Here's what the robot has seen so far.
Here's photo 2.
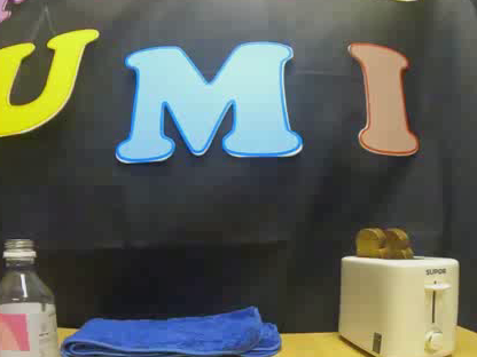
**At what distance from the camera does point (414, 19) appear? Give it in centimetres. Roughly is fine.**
84 cm

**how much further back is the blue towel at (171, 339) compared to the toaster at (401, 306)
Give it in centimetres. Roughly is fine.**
8 cm

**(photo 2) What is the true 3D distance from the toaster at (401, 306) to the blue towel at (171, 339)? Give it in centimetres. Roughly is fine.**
35 cm

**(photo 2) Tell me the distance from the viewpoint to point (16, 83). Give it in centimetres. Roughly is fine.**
71 cm

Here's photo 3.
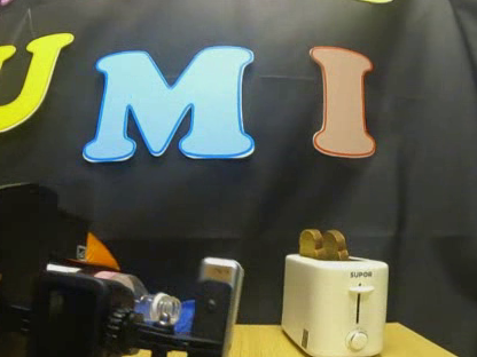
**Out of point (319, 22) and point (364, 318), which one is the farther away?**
point (319, 22)

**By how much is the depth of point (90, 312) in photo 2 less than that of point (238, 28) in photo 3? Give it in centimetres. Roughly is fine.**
19 cm

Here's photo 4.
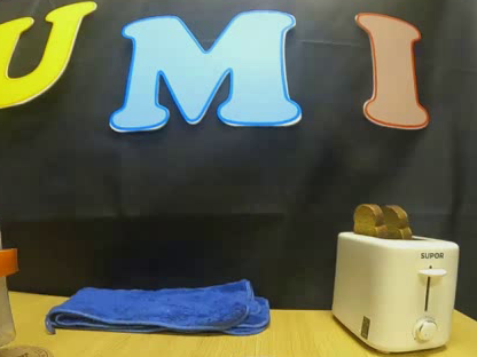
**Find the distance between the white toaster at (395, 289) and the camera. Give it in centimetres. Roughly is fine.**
41 cm

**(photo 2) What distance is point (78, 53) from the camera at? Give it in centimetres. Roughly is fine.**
75 cm

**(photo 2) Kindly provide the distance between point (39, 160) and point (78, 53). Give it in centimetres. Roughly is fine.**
30 cm

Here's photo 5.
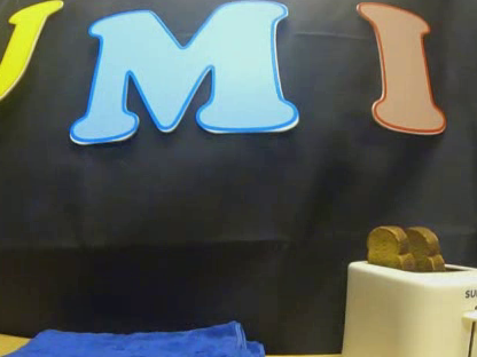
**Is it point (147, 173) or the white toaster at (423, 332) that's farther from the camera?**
point (147, 173)

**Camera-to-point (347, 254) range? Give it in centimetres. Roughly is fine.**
53 cm

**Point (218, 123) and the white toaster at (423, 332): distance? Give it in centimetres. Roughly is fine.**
42 cm

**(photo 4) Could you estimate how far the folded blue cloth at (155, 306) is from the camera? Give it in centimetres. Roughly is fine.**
53 cm

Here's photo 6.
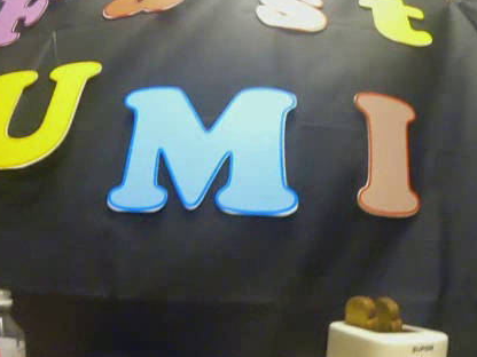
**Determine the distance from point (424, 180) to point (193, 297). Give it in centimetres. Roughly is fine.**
56 cm

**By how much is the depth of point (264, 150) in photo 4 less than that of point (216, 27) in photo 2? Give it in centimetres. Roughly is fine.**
12 cm

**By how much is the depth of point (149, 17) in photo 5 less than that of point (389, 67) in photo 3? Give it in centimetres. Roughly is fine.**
23 cm

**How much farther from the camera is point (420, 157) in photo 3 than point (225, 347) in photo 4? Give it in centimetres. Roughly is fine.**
34 cm

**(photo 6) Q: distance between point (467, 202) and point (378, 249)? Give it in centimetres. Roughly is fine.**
26 cm

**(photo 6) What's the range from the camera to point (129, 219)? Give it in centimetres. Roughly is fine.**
66 cm

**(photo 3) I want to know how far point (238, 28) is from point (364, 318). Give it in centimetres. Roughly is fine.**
76 cm

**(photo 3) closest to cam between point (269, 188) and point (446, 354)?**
point (446, 354)

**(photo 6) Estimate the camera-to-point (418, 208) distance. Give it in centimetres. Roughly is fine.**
71 cm

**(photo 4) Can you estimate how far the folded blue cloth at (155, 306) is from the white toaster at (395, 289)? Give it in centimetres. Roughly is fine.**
36 cm

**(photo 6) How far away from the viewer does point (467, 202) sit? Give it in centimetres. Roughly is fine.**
71 cm

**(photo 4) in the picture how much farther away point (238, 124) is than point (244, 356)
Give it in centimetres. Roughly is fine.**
26 cm

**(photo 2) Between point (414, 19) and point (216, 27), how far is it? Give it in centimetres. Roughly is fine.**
53 cm

